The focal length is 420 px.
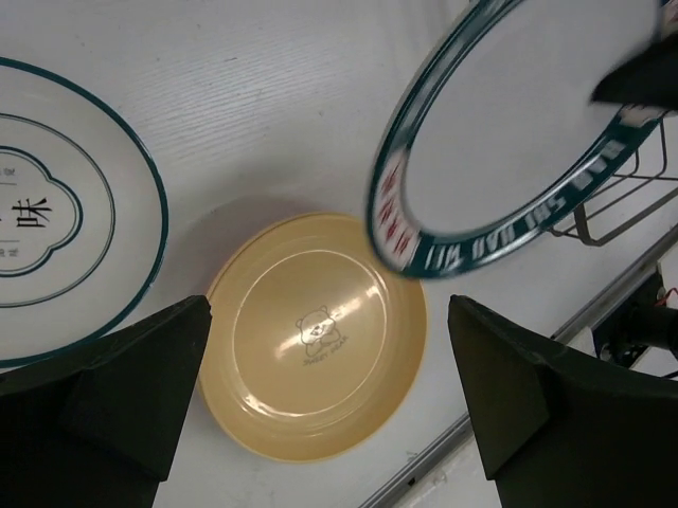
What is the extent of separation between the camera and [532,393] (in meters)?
0.08

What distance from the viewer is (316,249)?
0.34 meters

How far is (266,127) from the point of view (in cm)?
32.9

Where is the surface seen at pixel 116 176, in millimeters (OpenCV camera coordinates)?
(-153, -57, 279)

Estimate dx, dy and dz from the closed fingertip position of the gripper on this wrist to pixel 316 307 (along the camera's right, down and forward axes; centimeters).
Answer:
(-1.6, 2.3, 19.5)

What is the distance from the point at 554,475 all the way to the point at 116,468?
3.50 inches

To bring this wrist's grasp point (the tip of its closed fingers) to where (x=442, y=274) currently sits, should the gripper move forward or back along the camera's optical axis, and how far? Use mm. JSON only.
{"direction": "forward", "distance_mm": 74}

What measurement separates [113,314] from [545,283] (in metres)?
0.49

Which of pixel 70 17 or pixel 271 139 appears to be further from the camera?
pixel 271 139

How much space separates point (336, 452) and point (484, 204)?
237mm

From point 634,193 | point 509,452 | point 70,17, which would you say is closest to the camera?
point 509,452

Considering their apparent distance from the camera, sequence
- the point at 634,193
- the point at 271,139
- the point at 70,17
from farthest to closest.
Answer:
1. the point at 634,193
2. the point at 271,139
3. the point at 70,17

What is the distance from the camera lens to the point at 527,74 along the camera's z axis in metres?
0.17

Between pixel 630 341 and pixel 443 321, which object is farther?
pixel 630 341

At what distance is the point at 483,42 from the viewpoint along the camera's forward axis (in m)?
0.14

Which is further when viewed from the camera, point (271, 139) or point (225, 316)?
point (271, 139)

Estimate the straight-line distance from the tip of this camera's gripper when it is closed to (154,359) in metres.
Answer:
0.06

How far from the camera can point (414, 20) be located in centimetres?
39.1

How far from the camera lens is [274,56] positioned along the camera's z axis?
32.7 centimetres

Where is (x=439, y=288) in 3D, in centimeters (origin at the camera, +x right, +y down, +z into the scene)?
(10.3, 3.0, 43.9)

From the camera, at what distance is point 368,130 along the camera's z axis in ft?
1.24

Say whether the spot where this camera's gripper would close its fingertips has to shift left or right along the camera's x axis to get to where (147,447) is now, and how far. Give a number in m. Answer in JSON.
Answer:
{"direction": "left", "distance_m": 0.042}

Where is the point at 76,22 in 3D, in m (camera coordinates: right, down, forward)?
(-0.168, -0.151, 0.261)

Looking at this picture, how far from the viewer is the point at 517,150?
206 millimetres

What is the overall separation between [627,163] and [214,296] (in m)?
0.62

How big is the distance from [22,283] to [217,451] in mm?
189

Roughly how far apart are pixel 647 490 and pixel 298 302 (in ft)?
0.95
